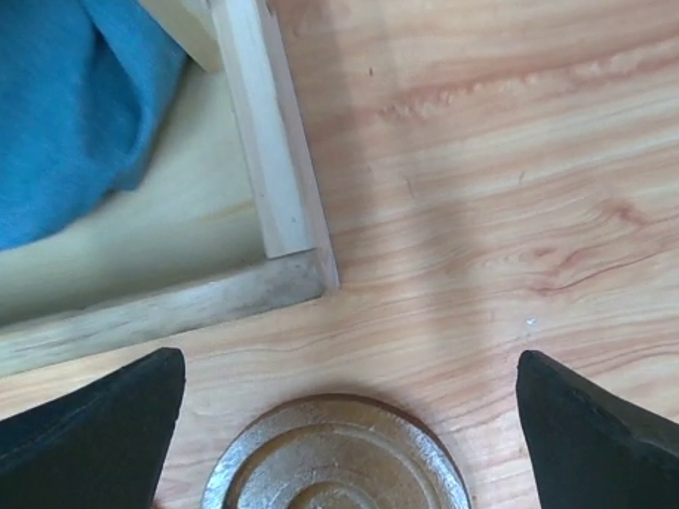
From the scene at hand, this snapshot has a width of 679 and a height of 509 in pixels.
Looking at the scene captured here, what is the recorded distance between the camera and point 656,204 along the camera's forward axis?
0.225 m

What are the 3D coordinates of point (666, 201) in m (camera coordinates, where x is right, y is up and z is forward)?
(0.131, 0.021, 0.224)

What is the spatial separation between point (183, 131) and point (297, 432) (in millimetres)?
128

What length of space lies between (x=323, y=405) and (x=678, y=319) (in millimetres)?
146

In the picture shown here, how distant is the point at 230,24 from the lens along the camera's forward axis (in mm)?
188

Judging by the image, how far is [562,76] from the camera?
0.230 m

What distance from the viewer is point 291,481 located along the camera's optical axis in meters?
0.226

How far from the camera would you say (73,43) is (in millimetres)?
201

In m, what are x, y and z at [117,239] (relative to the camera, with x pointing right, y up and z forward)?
(-0.089, 0.006, 0.238)

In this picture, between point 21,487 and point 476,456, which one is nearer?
point 21,487

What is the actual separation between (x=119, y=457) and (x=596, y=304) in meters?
0.186

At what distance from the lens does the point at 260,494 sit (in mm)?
227

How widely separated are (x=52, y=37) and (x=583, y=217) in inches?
7.94

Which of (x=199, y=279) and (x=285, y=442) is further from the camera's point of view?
(x=285, y=442)

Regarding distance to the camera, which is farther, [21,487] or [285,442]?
[285,442]

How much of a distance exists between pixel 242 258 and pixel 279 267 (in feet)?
0.175

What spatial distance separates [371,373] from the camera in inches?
9.16

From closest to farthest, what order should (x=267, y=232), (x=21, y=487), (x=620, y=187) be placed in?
(x=21, y=487) < (x=267, y=232) < (x=620, y=187)

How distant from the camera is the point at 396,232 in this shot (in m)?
0.234

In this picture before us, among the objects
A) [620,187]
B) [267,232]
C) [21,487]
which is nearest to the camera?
[21,487]

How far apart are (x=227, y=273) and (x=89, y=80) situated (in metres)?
0.084

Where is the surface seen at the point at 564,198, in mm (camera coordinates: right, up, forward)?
(90, 22, 228)

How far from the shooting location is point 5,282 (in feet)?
0.799
